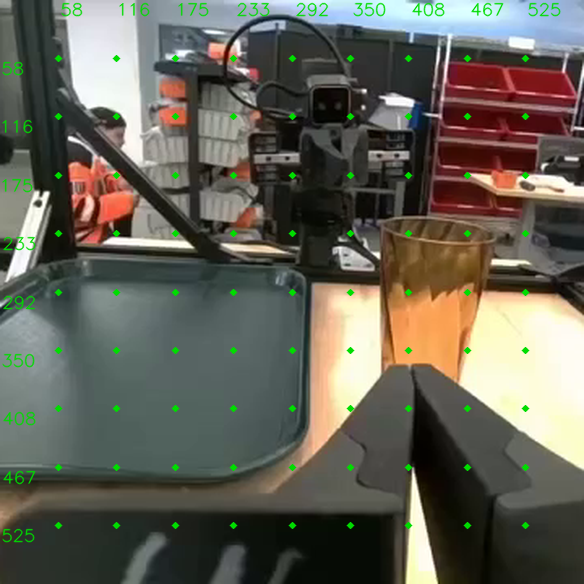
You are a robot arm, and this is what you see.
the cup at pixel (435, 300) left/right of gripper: Right
